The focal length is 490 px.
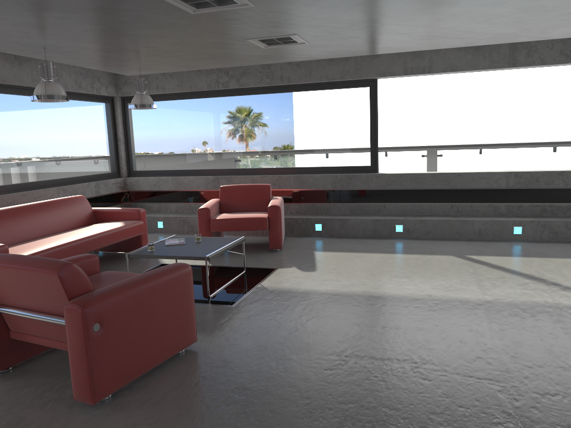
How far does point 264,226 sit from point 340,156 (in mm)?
2154

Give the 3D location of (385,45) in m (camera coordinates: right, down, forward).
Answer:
(1.20, -2.04, 5.97)

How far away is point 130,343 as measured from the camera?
3.18 metres

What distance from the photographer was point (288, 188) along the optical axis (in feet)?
27.5

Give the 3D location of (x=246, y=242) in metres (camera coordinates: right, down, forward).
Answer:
(-0.60, 0.45, 7.69)

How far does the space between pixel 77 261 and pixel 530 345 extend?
355cm

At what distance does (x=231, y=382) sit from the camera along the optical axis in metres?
3.25

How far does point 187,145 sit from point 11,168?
2958mm

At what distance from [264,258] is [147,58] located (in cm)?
297

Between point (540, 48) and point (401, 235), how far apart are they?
328 cm

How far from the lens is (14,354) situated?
354cm

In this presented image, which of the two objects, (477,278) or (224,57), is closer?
(477,278)

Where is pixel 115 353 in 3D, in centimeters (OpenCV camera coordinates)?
(-105, 87, 307)

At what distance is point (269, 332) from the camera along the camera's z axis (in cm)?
407

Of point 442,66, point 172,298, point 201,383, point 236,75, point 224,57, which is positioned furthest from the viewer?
point 236,75

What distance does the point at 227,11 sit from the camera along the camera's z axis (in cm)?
415

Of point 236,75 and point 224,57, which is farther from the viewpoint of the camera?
point 236,75

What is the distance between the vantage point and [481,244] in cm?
692

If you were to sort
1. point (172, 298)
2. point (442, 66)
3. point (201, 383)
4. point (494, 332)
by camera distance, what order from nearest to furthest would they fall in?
point (201, 383) → point (172, 298) → point (494, 332) → point (442, 66)

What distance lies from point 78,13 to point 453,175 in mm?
5644

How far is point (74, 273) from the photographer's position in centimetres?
301

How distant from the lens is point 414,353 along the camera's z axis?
3.58m

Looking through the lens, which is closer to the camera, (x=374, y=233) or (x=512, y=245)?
(x=512, y=245)
